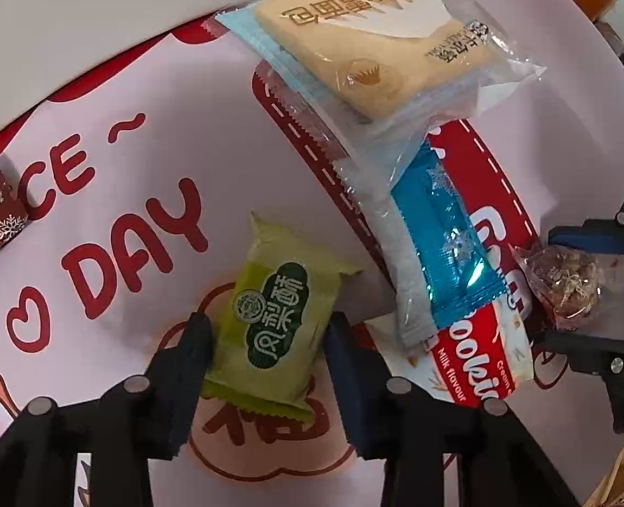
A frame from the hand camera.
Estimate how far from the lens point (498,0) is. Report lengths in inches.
About 8.0 inches from the camera.
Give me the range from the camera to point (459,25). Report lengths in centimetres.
Roughly 12.3 centimetres.
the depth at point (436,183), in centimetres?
Looks like 12.7 centimetres.
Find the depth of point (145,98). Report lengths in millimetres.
Point (145,98) sits about 134 millimetres away.
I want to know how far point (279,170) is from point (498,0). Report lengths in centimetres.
I get 28.1 centimetres.
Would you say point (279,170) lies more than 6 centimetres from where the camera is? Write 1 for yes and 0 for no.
1
